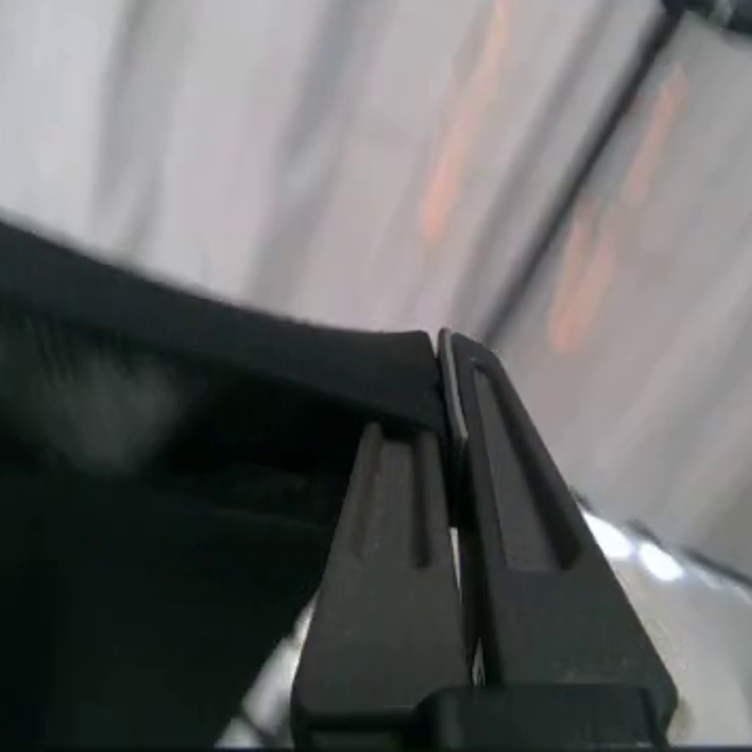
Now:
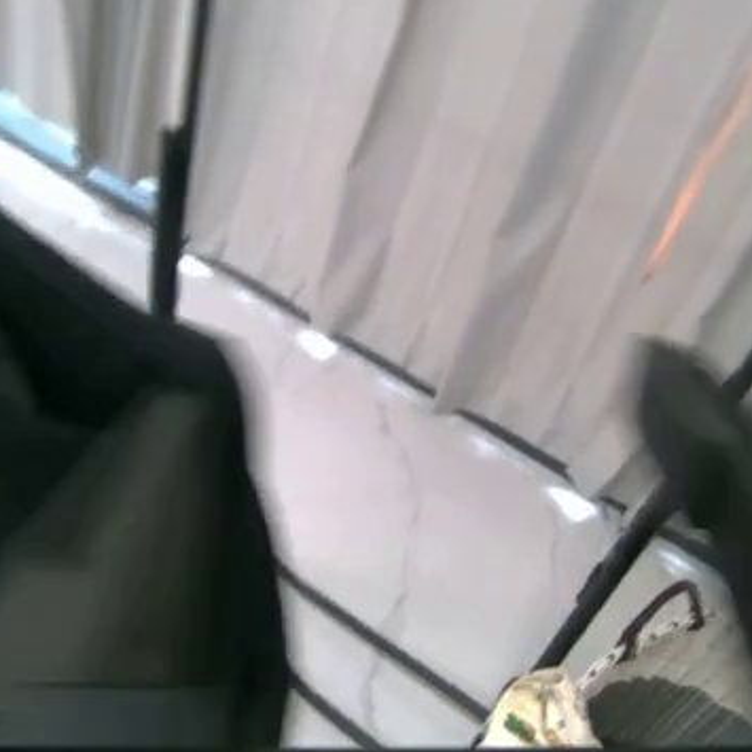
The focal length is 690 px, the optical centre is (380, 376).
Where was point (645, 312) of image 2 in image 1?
[425, 236]
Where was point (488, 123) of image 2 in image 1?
[253, 43]
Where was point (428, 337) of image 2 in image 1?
[216, 274]
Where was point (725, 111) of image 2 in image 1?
[483, 34]
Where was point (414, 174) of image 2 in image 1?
[180, 99]
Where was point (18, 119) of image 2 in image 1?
out of view
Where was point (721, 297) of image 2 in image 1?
[491, 218]
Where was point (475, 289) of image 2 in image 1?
[258, 221]
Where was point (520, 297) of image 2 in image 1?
[304, 227]
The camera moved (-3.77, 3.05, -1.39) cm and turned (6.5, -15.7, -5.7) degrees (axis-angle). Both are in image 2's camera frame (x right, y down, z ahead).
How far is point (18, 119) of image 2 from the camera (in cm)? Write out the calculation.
In image 1: out of view, so can't triangulate
Depth ≈ 228.0 cm
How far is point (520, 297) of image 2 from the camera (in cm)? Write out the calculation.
In image 1: (304, 227)
Lens distortion: small
Without the rotation = (304, 227) rotated by (-6.5, 15.7, 5.7) degrees = (505, 309)
Disparity in x = 505 − 520 = -15 px
Pixels from centre = 505 − 380 = 125 px
Depth = (focal length × move right − pixels from centre × move ahead) ÷ disparity = (690 × (-3.77) − 125 × (-1.39)) ÷ (-15) = (-2601.3 − (-173.75)) ÷ (-15) = -2427.55 ÷ (-15) = 161.8 cm
